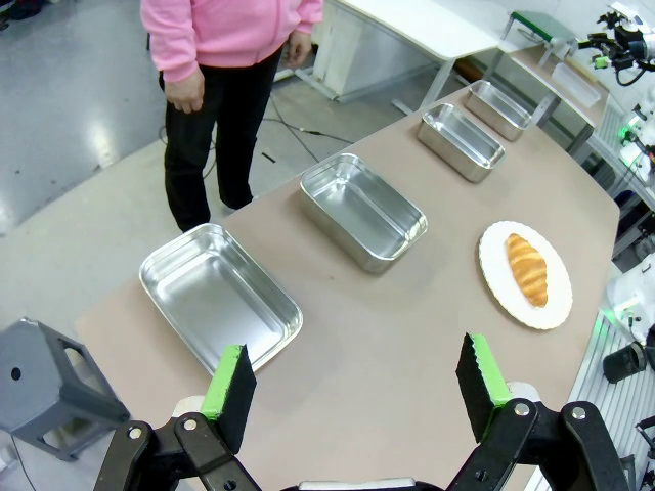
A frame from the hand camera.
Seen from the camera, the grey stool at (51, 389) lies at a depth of 66.2 cm.
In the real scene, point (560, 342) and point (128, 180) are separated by 180.0 cm, point to point.
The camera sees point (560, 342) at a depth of 56.2 cm.
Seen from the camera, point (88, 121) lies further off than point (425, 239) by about 112.4 cm.
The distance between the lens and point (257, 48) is 79.5 cm.
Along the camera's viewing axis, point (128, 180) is 160.1 cm out.
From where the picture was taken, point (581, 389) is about 68.0 cm away.
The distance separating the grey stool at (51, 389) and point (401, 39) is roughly 256.1 cm.
